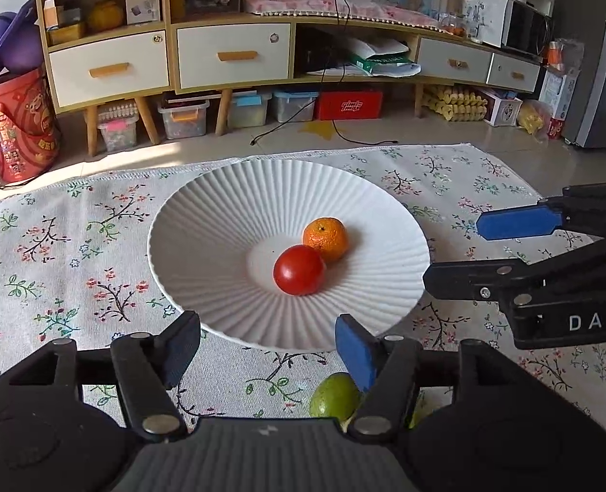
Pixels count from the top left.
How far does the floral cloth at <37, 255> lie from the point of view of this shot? about 25.2 centimetres
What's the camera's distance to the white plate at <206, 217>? about 27.8 centimetres
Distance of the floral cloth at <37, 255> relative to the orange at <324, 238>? about 24.8 centimetres
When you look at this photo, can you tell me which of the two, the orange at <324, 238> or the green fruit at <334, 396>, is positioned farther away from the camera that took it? the orange
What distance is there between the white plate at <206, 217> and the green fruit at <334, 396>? about 17.0 centimetres
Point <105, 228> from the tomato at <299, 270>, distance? about 18.5 centimetres
